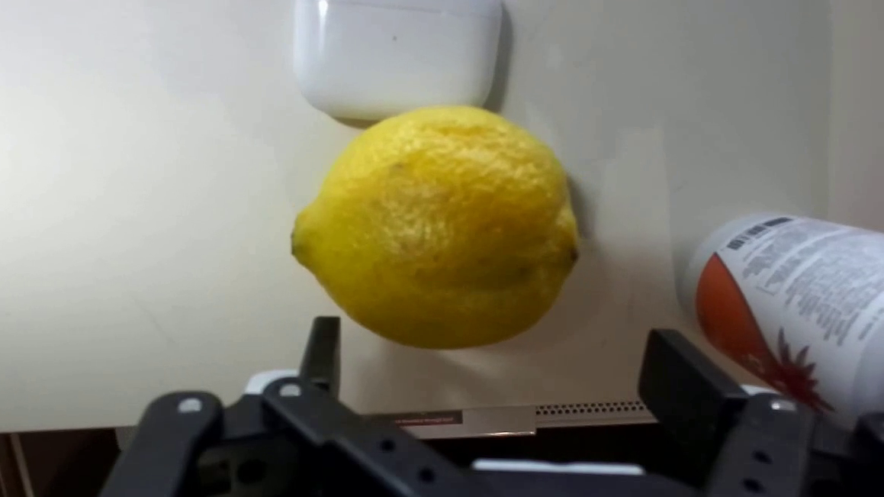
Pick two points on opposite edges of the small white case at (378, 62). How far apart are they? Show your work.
Real size ≈ 6.0 cm
Edges: (292, 62), (496, 62)
Size in the image = 496 − 292 = 204 px
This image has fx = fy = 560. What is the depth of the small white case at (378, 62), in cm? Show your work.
Depth = focal length × real size / size in the image = 560 × 6.0 / 204 = 16.5 cm
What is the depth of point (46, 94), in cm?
18.1
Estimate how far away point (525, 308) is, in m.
0.142
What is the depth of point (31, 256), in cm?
19.5
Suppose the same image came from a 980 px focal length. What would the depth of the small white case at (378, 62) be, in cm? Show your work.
Depth = focal length × real size / size in the image = 980 × 6.0 / 204 = 28.8 cm
